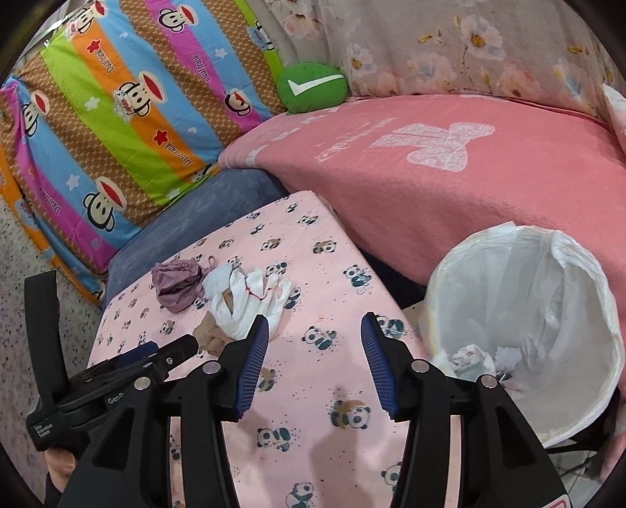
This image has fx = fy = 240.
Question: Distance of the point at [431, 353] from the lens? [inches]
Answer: ~6.9 in.

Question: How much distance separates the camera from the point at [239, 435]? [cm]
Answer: ~18.7 cm.

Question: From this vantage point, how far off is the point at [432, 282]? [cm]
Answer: ~21.7 cm.

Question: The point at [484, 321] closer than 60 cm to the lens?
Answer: Yep.

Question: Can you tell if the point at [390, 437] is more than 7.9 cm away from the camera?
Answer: Yep.

